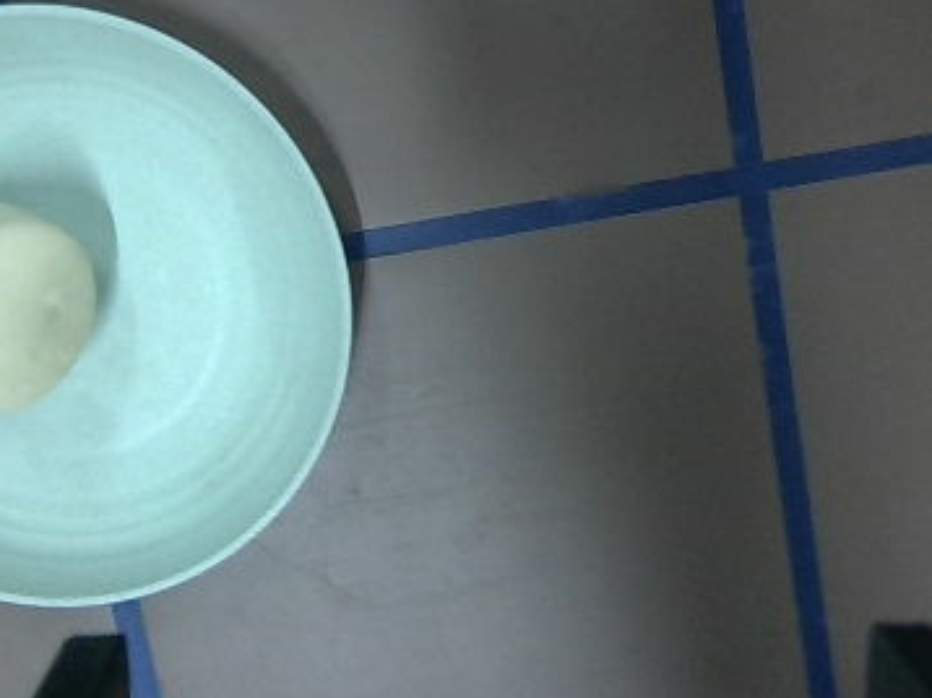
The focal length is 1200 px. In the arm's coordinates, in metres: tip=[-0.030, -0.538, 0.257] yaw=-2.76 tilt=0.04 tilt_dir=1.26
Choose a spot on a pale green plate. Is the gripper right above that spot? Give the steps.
Pale green plate: pixel (186, 428)
Spot straight below the gripper: (452, 288)
Error right in the image: about -0.094 m
Error up in the image: about -0.049 m
Image right, in the arm's axes = (cos(yaw), sin(yaw)) = (cos(-2.76), sin(-2.76)) = (-0.928, -0.372)
Image up, in the arm's axes = (-sin(yaw), cos(yaw)) = (0.372, -0.928)
Move = error right * image right + error up * image up = -0.094 * (-0.928, -0.372) + (-0.049) * (0.372, -0.928) = (0.069, 0.080) m
Target = tip + move = (-0.030, -0.538) + (0.069, 0.080) = (0.039, -0.458) m
Length of the move = sqrt(0.069^2 + 0.080^2) = 0.106 m
Lined up (within 0.02 m)? 0.106 >= 0.02, so no
